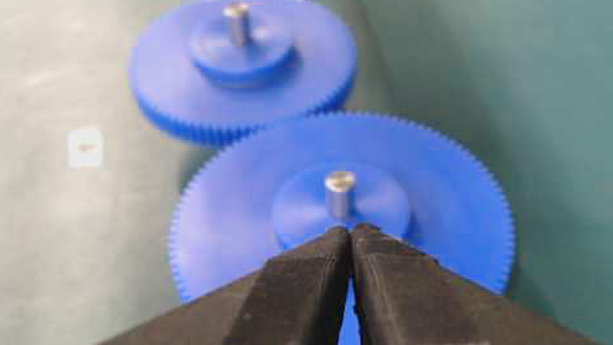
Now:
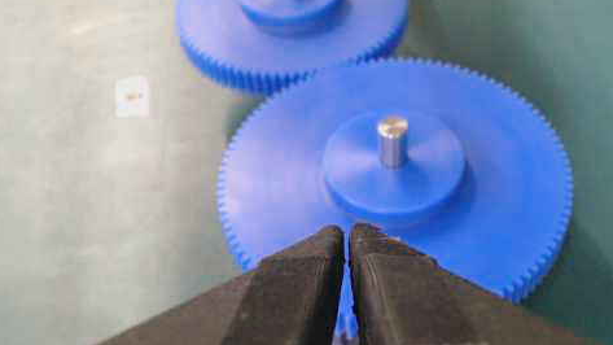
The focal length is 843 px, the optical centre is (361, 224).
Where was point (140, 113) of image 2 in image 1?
[93, 165]
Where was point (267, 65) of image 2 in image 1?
[218, 118]
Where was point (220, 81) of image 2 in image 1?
[173, 133]
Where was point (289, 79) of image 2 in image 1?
[241, 132]
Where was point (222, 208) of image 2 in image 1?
[173, 260]
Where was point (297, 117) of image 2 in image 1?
[247, 169]
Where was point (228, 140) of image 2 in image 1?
[180, 192]
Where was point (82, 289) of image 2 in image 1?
[32, 341]
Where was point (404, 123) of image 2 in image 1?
[352, 177]
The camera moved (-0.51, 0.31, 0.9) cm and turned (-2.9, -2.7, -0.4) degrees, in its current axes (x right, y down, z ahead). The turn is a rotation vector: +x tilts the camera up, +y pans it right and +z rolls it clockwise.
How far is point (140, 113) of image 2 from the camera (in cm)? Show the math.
In image 1: (93, 165)
Lens distortion: small
Without the rotation = (93, 165) rotated by (2.9, 2.7, 0.4) degrees = (136, 121)
Shift in y = 121 - 113 = 8 px, too small to triangulate
Estimated depth ~ 46.4 cm
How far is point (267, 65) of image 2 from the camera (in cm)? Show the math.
In image 1: (218, 118)
Lens distortion: small
Without the rotation = (218, 118) rotated by (2.9, 2.7, 0.4) degrees = (259, 74)
Shift in y = 74 - 65 = 9 px, too small to triangulate
Estimated depth ~ 40.4 cm
